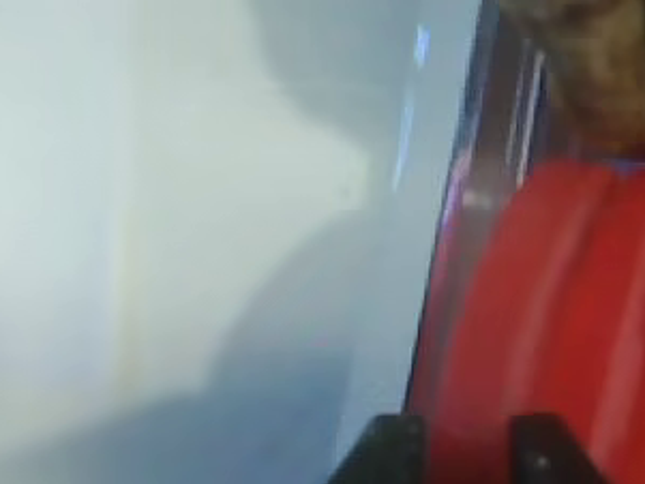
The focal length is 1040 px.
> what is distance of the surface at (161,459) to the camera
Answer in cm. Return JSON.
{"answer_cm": 19.1}
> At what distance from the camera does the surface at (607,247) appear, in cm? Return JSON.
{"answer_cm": 13.2}
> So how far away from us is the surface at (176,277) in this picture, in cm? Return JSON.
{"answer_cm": 18.8}
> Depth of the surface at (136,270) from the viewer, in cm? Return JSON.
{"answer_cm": 18.8}
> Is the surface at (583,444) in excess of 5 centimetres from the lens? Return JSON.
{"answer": true}
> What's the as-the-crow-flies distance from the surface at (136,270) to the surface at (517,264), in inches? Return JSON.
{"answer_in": 3.4}
